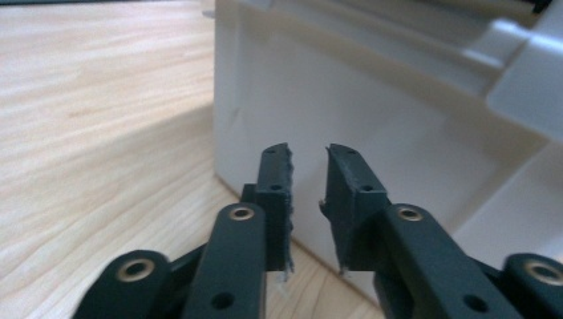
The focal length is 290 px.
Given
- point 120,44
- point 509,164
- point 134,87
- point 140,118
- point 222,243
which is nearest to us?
point 222,243

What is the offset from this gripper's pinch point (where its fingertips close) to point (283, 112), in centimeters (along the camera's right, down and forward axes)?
(-0.9, -2.8, 1.2)

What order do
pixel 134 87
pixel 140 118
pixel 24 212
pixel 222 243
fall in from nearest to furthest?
pixel 222 243, pixel 24 212, pixel 140 118, pixel 134 87

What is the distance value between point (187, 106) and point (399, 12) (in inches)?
8.02

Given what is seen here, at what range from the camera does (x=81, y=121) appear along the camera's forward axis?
0.706 ft

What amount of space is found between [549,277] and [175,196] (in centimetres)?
17.1

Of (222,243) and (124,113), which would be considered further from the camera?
(124,113)

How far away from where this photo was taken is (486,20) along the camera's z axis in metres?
0.079

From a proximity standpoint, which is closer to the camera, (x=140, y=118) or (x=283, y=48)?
(x=283, y=48)

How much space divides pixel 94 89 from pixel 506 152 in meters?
0.287

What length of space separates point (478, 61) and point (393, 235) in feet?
0.187

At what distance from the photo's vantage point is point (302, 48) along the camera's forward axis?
10.7 cm

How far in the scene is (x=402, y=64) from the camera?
0.095 meters

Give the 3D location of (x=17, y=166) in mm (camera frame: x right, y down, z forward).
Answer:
(-161, 4, 174)

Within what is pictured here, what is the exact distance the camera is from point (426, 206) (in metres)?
0.097

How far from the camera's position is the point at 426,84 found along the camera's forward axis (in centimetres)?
9.3

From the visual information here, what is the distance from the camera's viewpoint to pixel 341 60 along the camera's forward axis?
104 mm

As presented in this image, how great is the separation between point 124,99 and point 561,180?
0.277 metres

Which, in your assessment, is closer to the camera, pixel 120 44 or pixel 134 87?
pixel 134 87

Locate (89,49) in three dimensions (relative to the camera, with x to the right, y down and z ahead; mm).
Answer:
(-202, -116, 301)

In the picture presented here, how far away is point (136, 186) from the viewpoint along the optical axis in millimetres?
180

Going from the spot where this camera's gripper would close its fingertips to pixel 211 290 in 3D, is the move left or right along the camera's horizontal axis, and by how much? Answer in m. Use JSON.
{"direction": "left", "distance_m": 0.022}

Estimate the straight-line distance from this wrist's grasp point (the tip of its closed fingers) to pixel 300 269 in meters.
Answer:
0.069

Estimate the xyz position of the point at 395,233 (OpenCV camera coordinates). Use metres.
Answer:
(0.026, 0.017, 0.066)

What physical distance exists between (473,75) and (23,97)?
29.3 centimetres

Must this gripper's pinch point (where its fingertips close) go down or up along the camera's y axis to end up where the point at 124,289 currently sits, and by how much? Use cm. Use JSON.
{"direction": "down", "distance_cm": 1.6}

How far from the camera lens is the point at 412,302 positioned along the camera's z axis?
62mm
